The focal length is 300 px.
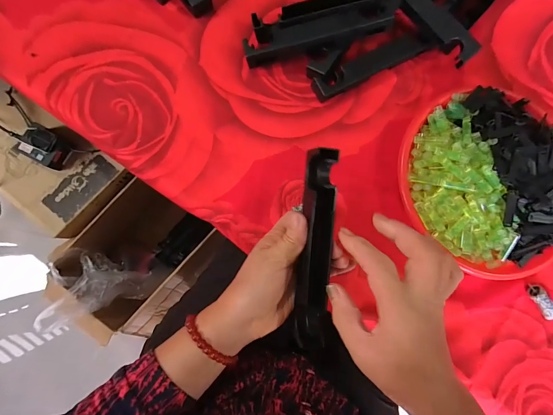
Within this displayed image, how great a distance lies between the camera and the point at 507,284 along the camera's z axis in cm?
39.2

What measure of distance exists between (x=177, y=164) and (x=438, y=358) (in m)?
0.359

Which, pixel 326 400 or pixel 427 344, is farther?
pixel 326 400

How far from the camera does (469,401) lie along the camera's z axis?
24.2cm

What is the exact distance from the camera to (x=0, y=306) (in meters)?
2.159

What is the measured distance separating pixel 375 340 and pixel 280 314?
0.099 meters

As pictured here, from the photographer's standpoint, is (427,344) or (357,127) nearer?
(427,344)

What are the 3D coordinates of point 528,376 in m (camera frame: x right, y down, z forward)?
(0.334, 0.223, 0.395)

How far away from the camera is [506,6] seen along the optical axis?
0.455 m

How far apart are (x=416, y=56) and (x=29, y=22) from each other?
1.809 ft

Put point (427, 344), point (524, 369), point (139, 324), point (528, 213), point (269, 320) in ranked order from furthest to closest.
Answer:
point (139, 324) → point (524, 369) → point (528, 213) → point (269, 320) → point (427, 344)

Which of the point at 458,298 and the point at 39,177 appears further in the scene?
the point at 39,177

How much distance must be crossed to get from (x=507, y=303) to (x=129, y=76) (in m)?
0.601

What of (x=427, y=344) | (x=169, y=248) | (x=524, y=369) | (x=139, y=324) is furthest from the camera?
(x=169, y=248)

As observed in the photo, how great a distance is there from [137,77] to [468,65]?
484 millimetres

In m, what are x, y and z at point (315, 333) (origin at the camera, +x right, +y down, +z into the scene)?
(0.040, 0.127, 0.308)

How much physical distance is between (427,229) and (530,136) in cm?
17.3

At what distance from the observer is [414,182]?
0.389 meters

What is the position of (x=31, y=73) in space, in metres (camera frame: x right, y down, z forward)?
(-0.328, -0.181, 0.412)

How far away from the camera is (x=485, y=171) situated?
1.164ft

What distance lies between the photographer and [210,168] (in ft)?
1.341

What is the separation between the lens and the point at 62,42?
0.425m

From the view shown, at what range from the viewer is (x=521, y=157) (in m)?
0.356
